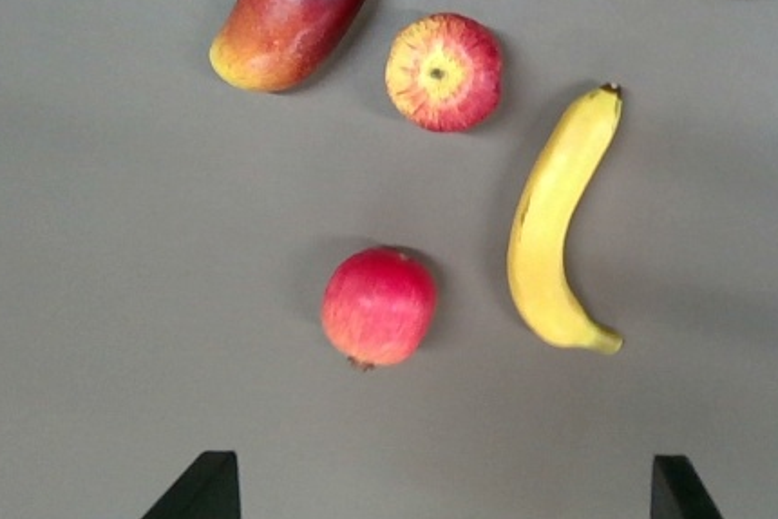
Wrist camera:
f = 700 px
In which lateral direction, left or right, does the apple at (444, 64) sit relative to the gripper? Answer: Left.
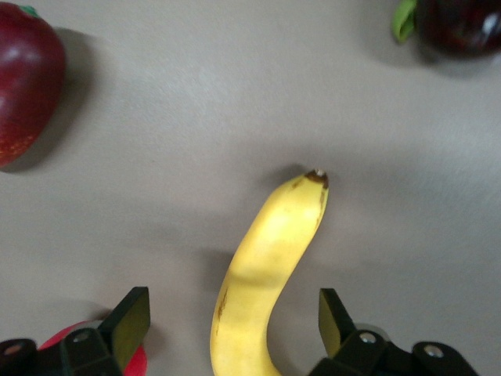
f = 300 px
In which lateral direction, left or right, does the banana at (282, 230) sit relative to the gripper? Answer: Right.
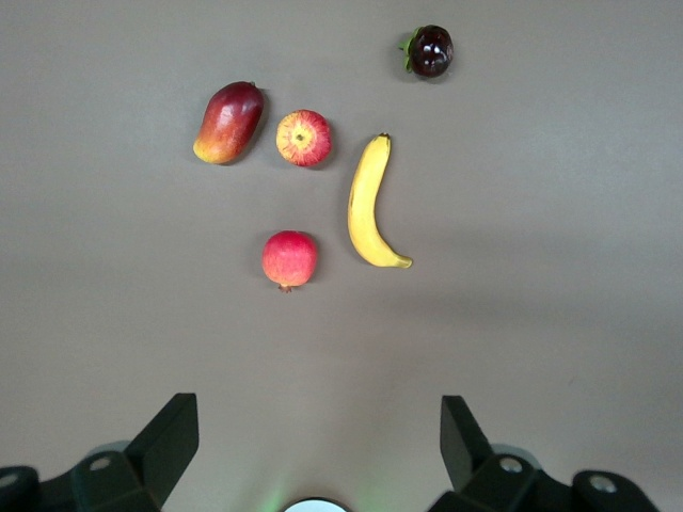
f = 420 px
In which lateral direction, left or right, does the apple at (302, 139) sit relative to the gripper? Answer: Left.
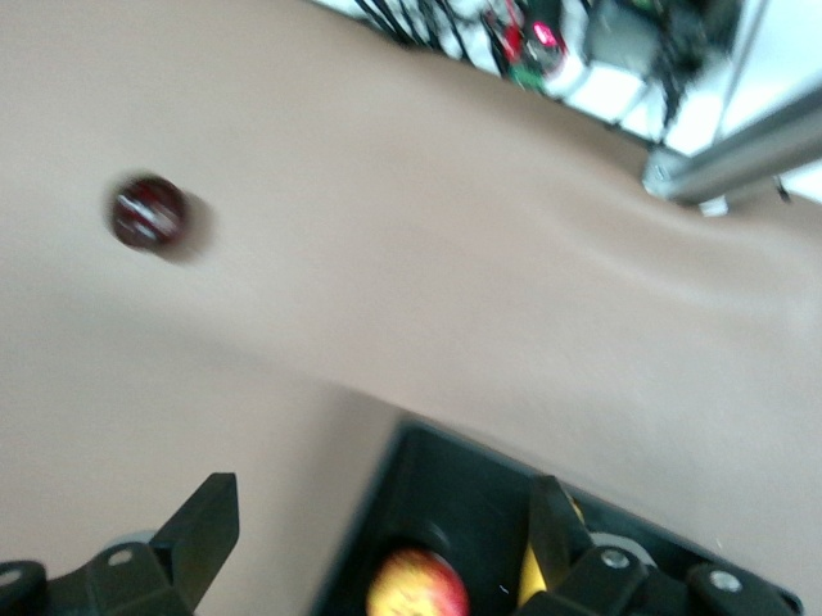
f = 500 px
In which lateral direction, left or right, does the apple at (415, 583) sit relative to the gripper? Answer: Right.
